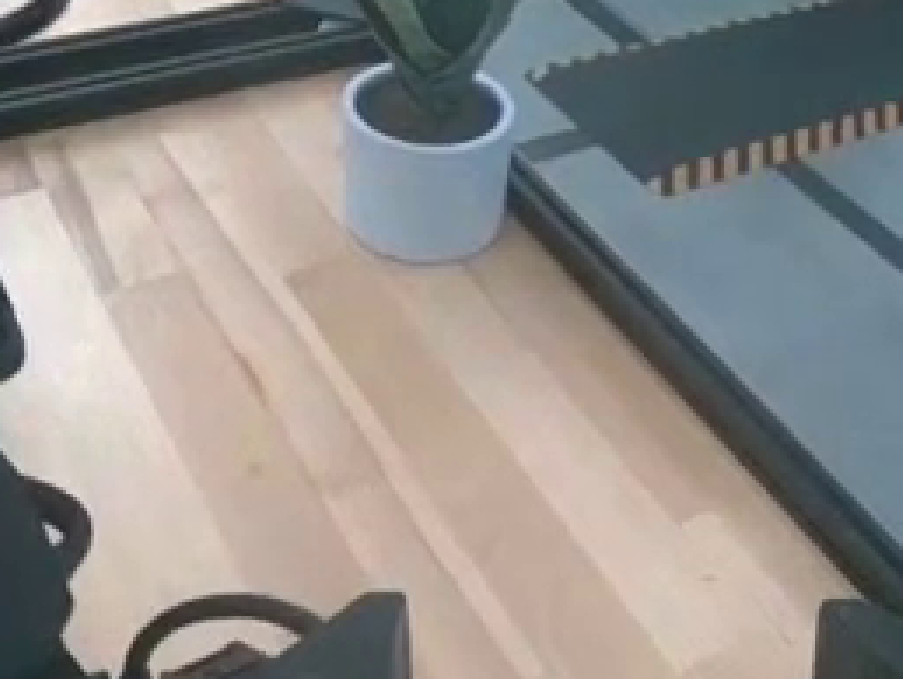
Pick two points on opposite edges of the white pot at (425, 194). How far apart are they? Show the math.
True span ≈ 9.1 cm
Edge pixels: (344, 162), (509, 162)
Apparent span = 509 − 344 = 165 px
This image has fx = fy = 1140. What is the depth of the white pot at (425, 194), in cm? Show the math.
Distance from the camera = focal length × true span / apparent span = 1140 × 9.1 / 165 = 62.9 cm
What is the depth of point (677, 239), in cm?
217.6
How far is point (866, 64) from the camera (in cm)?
270.4
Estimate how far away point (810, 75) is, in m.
2.644
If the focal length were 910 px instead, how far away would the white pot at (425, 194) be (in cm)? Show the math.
Distance from the camera = focal length × true span / apparent span = 910 × 9.1 / 165 = 50.2 cm
